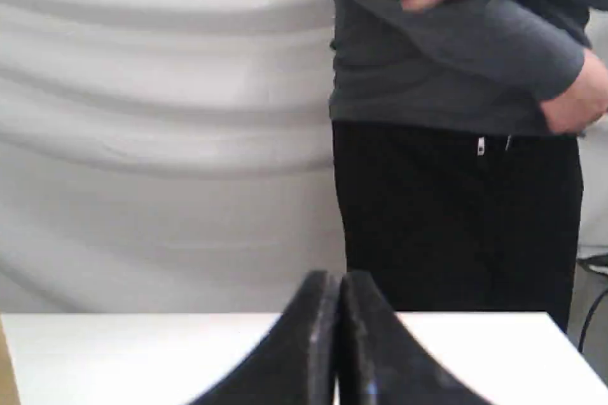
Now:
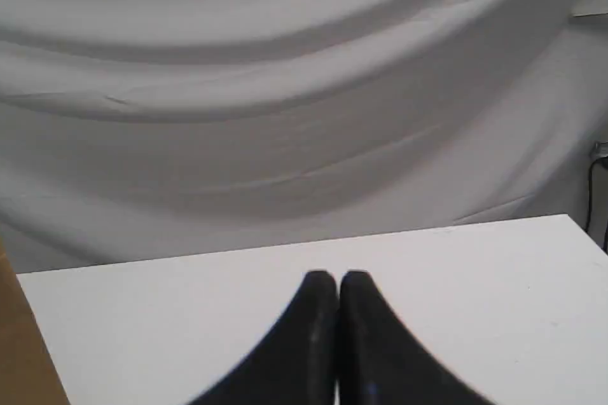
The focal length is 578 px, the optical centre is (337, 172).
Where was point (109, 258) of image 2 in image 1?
[80, 307]
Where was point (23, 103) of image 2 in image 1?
[21, 143]
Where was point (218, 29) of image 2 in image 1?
[224, 94]
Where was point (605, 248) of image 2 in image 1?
[580, 351]
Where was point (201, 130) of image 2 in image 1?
[193, 187]
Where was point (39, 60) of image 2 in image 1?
[45, 103]
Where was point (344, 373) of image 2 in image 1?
on the gripper
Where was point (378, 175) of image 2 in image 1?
hidden
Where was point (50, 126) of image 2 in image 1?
[44, 168]
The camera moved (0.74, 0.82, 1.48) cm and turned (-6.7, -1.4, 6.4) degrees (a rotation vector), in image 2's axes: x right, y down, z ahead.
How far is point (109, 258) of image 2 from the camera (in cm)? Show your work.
In image 1: (80, 307)
Lens distortion: small
Without the rotation = (80, 307) rotated by (6.7, 1.4, -6.4) degrees = (115, 262)
Disparity in x = 115 − 109 = 6 px, too small to triangulate
Depth ≈ 116.1 cm
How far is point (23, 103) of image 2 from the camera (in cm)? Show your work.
In image 1: (21, 143)
Lens distortion: small
Without the rotation = (21, 143) rotated by (6.7, 1.4, -6.4) degrees = (31, 110)
Disparity in x = 31 − 23 = 8 px, too small to triangulate
Depth ≈ 101.6 cm
